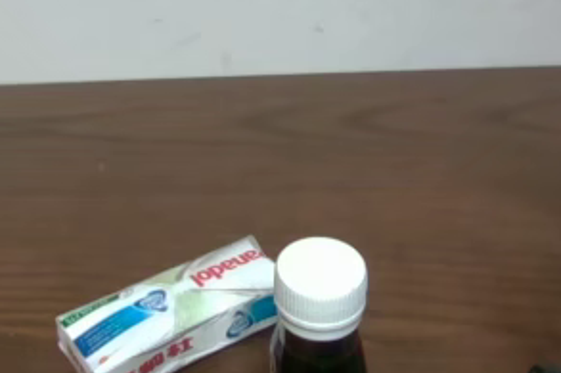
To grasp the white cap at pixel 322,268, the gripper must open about 1 inch.
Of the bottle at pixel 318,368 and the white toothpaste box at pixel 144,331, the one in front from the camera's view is the bottle.
